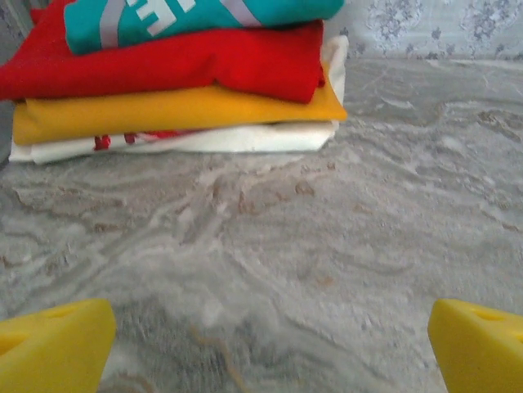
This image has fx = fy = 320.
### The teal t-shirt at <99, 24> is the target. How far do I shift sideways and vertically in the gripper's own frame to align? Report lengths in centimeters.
left: 12.1 centimeters, then up: 8.5 centimeters

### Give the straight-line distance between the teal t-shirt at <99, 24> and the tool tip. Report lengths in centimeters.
23.6 centimeters

